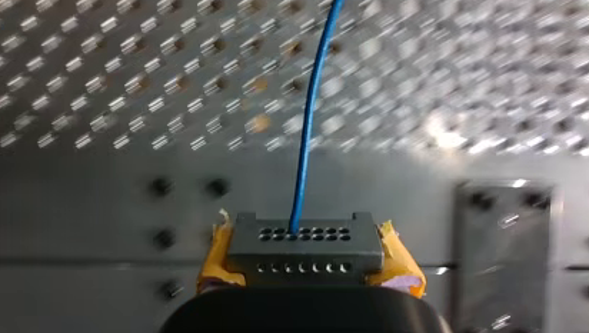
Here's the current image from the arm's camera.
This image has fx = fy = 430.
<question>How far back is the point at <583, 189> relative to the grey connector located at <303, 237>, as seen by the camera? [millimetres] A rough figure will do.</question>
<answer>110 millimetres</answer>
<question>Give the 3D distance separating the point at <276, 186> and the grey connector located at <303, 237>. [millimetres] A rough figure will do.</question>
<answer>112 millimetres</answer>
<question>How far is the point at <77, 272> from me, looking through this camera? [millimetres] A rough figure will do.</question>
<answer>239 millimetres</answer>
